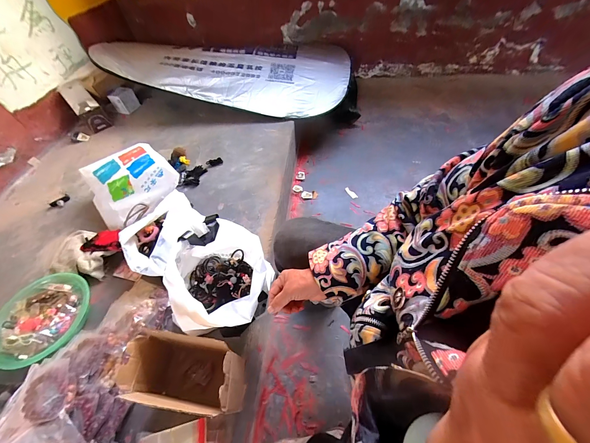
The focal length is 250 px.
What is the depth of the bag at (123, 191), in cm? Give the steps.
Edge pixels: (95, 207), (176, 171)
Physical span ≈ 31.9 cm
Apparent span = sqrt((176 - 95)^2 + (207 - 171)^2) = 89 px
Depth = focal length * physical span / apparent span = 250 * 31.9 / 89 = 89.6 cm
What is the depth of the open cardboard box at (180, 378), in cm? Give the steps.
Edge pixels: (119, 366), (245, 390)
Physical span ≈ 27.9 cm
Apparent span = sqrt((245 - 119)^2 + (390 - 366)^2) = 128 px
Depth = focal length * physical span / apparent span = 250 * 27.9 / 128 = 54.5 cm
